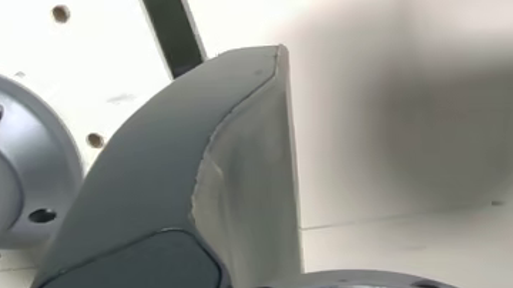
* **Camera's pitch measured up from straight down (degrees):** 31 deg
